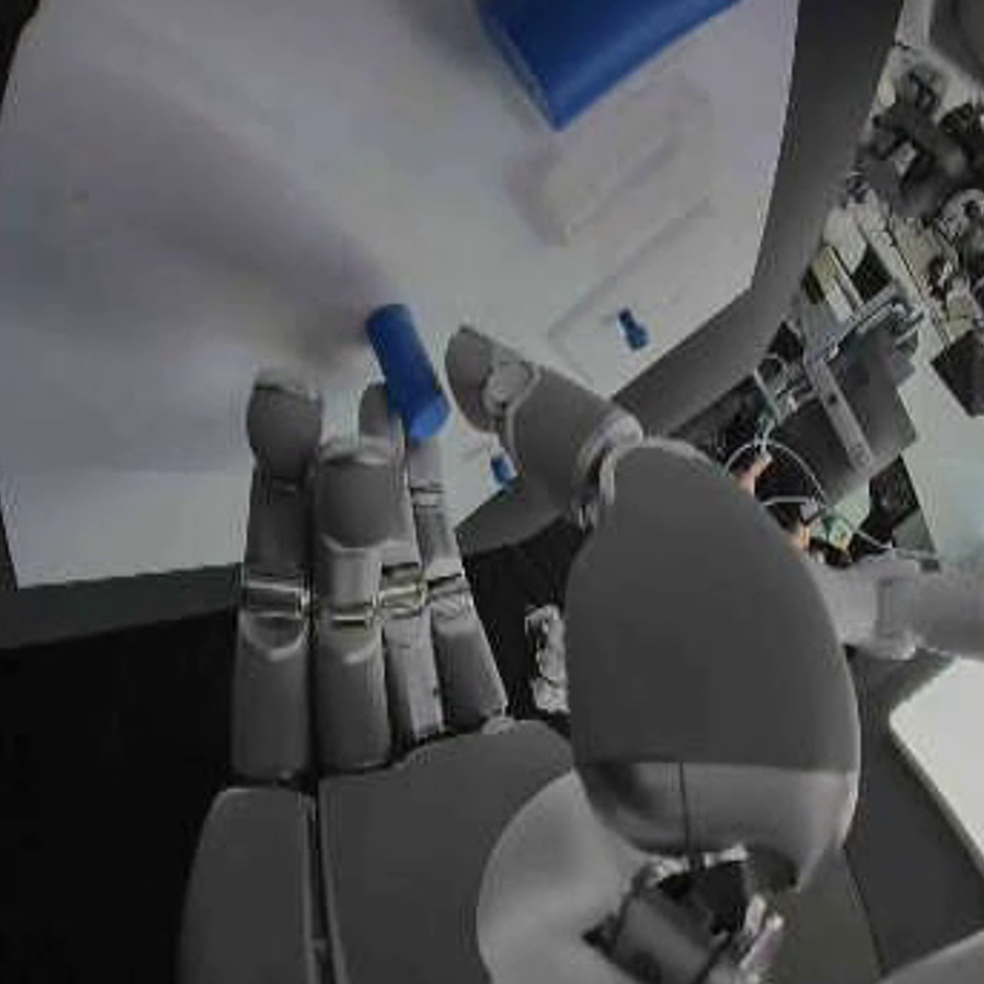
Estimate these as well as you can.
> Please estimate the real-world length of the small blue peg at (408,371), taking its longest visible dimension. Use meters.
0.043 metres
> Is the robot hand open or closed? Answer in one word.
Open
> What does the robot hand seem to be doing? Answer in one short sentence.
It seems to be picking up or handling a blue cylinder over a white surface.
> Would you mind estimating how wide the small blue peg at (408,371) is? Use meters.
0.017 metres
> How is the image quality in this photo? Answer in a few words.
Dim and somewhat blurry
